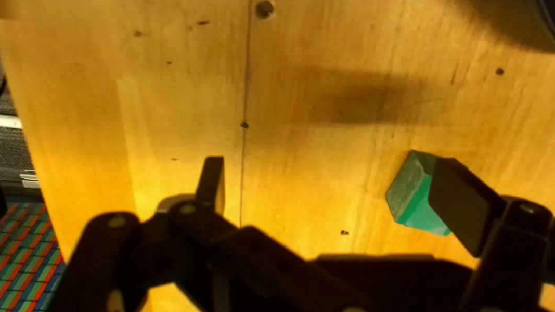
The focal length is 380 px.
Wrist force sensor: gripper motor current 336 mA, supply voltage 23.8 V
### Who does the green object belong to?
The photo doesn't show who owns it, so I can't tell.

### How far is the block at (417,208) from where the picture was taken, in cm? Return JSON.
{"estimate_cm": 24.5}

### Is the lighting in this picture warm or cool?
The lighting looks warm, giving the scene a yellowish-orange glow.

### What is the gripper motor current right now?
336 mA

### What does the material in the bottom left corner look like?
It has a multicoloured woven-looking pattern with red, green and blue in it.

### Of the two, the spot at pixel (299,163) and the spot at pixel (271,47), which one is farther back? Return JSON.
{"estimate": "spot at pixel (299,163)"}

